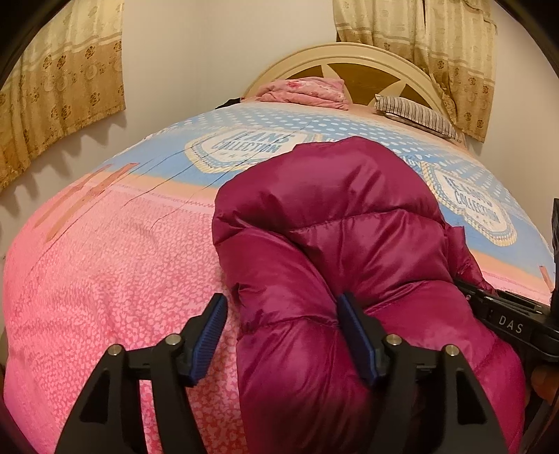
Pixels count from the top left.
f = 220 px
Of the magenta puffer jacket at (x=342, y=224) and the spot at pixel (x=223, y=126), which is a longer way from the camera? the spot at pixel (x=223, y=126)
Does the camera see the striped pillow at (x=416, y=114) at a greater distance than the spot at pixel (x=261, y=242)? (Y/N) Y
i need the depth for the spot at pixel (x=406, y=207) 0.123 metres
